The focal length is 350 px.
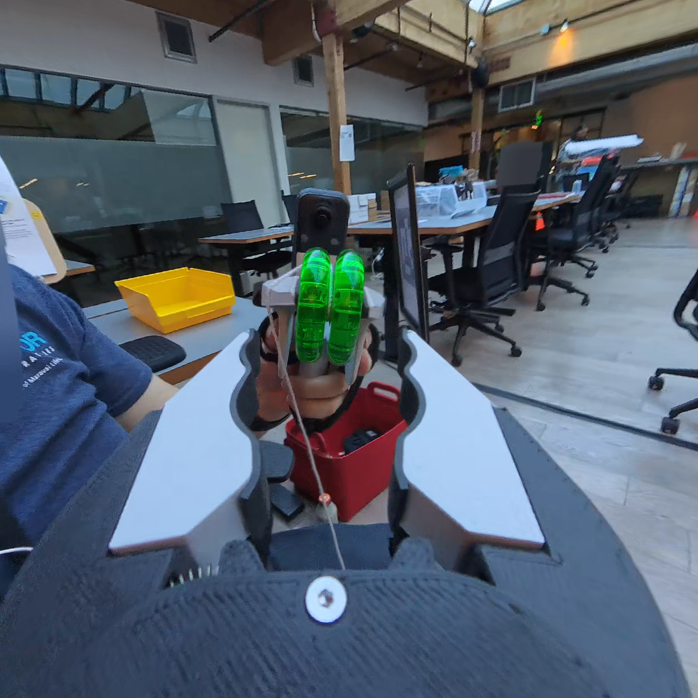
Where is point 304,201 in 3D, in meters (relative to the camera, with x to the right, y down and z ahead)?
(-0.036, -0.118, 0.279)

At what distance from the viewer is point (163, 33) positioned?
4.108 meters

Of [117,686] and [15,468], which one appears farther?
[15,468]

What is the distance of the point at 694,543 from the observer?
103.9 centimetres

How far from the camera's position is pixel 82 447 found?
26.0cm

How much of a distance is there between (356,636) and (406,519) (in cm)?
2.9

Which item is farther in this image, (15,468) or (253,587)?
(15,468)

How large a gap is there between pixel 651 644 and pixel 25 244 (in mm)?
1281

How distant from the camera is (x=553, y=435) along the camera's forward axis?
1.510 m

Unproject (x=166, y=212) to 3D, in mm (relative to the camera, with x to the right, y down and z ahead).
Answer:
(-2458, -1831, 4558)

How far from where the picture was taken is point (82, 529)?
60mm

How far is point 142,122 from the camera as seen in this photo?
4.169 meters

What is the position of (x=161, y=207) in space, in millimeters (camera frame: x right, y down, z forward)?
(-2491, -1867, 4491)

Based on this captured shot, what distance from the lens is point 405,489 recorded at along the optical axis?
7.1cm

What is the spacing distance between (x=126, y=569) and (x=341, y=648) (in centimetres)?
3.8

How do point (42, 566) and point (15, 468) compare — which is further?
point (15, 468)

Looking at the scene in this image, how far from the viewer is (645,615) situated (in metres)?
0.053

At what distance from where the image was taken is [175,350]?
26.73 inches

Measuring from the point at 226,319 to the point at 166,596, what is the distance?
0.906 meters

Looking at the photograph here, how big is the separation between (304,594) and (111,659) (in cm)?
2.5

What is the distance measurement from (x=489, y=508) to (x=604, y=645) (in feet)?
0.075
